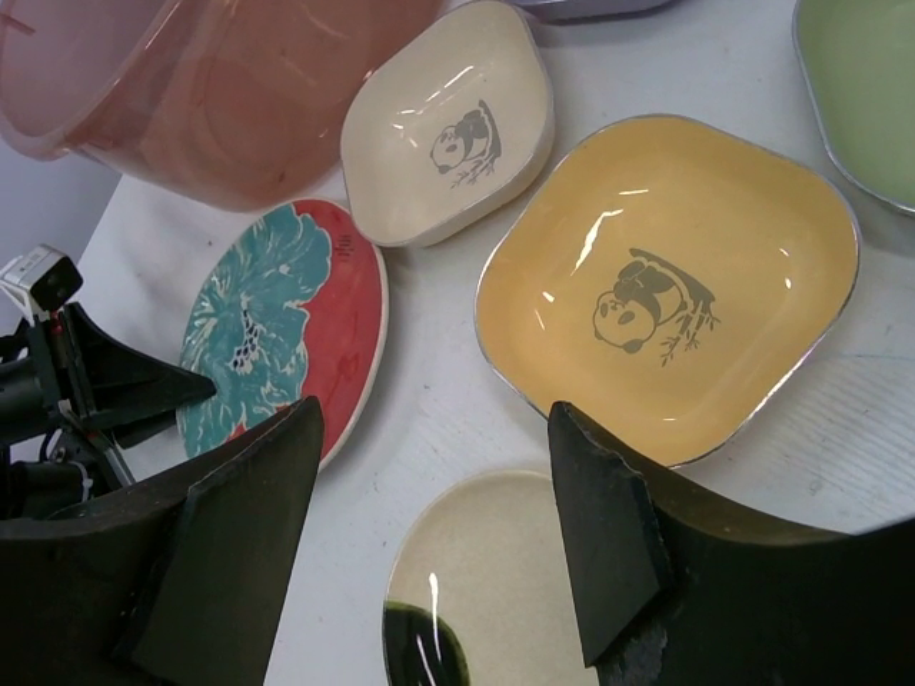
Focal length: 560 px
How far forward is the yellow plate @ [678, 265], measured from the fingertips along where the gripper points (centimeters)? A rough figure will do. Moving straight along its axis, the tool tip reaches the level of the yellow plate @ [678, 265] after 12 cm.
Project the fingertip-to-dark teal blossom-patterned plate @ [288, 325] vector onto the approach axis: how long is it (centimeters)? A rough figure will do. Along the tool axis, the dark teal blossom-patterned plate @ [288, 325] sits beyond the tool tip by 19 cm.
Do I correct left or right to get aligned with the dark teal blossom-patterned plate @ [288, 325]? Relative to the end effector, the dark teal blossom-patterned plate @ [288, 325] falls on the left.
